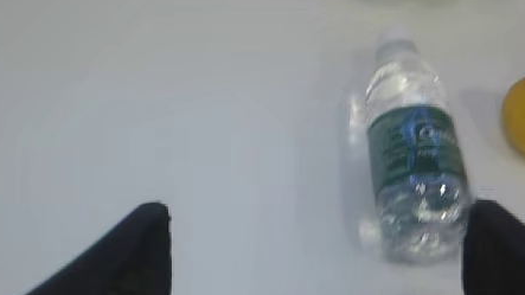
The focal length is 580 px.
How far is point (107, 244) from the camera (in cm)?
9.8
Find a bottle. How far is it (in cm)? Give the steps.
Location: (423, 200)
Edge pixels: (370, 151), (455, 137)
Span in pixels = √((455 - 370)² + (151 - 137)²) = 86 px
Real span ≈ 5.5 cm
Distance = focal length × real span / span in pixels = 580 × 5.5 / 86 = 37.1 cm
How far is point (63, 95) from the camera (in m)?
0.45
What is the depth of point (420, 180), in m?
0.35
